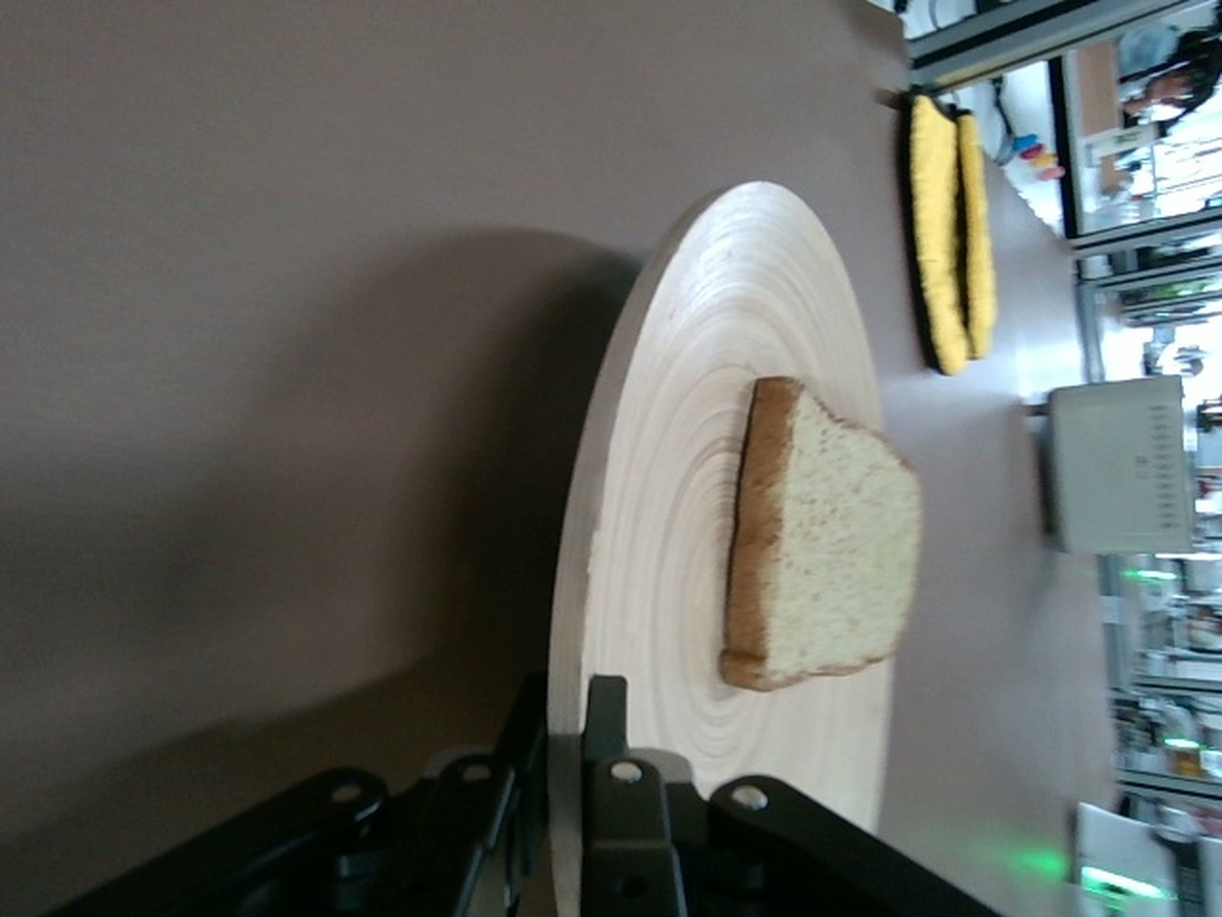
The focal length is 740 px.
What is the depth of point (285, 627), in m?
0.168
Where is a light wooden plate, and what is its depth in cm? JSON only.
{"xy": [739, 297], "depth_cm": 24.4}
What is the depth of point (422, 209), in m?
0.209
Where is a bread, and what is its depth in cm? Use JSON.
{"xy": [825, 553], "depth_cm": 28.1}
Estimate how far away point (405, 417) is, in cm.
19.9
